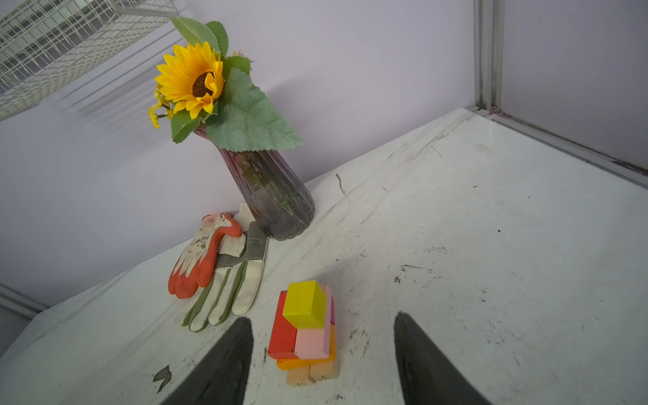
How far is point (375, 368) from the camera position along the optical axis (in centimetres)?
21.2

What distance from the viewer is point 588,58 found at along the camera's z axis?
0.294 meters

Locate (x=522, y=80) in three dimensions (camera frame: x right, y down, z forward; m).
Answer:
(0.350, -0.185, 0.392)

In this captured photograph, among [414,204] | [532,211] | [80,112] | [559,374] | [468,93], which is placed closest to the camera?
[559,374]

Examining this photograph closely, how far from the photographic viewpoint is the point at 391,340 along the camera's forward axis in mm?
223

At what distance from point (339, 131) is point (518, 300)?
14.42 inches

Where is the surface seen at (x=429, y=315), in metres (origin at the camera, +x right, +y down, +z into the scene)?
(0.108, 0.111, 0.225)

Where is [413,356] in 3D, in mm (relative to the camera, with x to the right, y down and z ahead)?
(31, 50, 75)

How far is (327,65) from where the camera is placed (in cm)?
40.3

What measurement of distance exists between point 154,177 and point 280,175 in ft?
1.013

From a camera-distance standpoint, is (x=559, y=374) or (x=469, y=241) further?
(x=469, y=241)

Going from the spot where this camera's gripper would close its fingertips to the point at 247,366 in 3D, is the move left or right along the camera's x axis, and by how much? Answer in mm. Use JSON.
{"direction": "left", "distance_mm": 28}

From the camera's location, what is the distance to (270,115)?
0.224 m

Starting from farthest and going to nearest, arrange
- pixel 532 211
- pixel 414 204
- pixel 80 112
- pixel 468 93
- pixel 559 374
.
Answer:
1. pixel 468 93
2. pixel 80 112
3. pixel 414 204
4. pixel 532 211
5. pixel 559 374

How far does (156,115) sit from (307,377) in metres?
0.309

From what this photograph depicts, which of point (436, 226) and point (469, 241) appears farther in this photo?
point (436, 226)

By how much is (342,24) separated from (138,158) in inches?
17.40

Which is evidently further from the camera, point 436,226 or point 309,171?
point 309,171

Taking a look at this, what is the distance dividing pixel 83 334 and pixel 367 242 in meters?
0.565

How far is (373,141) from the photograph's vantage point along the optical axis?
488 mm

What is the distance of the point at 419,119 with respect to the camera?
0.477 m

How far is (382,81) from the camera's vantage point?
430 millimetres

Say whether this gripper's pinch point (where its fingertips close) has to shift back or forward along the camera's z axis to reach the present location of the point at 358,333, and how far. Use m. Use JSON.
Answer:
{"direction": "forward", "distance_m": 0.144}

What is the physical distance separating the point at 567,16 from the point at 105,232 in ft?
2.921

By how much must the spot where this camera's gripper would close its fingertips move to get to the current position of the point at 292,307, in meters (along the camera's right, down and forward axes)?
(-0.024, 0.044, 0.111)

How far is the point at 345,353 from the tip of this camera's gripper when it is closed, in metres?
0.171

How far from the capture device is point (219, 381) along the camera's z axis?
0.067m
